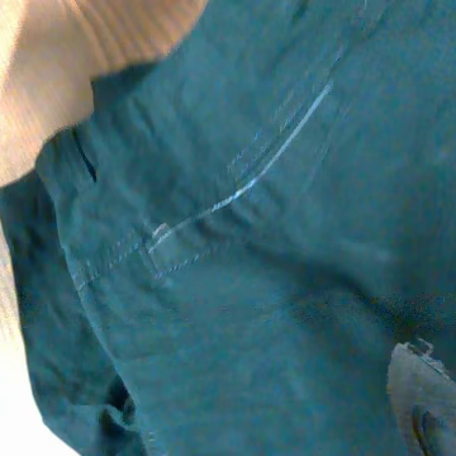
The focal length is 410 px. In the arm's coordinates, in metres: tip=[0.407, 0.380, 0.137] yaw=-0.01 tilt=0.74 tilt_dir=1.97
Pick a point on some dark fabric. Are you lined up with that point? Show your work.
Dark fabric: pixel (316, 203)
Going straight down, the gripper lands at: (264, 353)
Error right in the picture ≈ 0.026 m
Error up in the picture ≈ 0.072 m
Picture right, in the arm's axes = (cos(yaw), sin(yaw)) = (cos(-0.01), sin(-0.01)) = (1.000, -0.010)
Picture up, in the arm's axes = (-sin(yaw), cos(yaw)) = (0.010, 1.000)
Move = error right × picture right + error up × picture up = 0.026 × (1.000, -0.010) + 0.072 × (0.010, 1.000) = (0.027, 0.072) m
Target = tip + move = (0.407, 0.380) + (0.027, 0.072) = (0.434, 0.452) m
Length of the move = √(0.027² + 0.072²) = 0.077 m
Lined up (within 0.02 m)? 0.077 ≥ 0.02, so no
